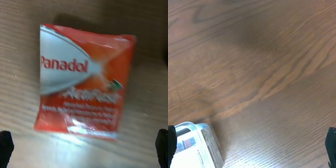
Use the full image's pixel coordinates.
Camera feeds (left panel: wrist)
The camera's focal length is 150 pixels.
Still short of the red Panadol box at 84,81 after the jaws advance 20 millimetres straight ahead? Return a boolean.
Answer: true
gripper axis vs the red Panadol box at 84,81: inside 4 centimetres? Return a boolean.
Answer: true
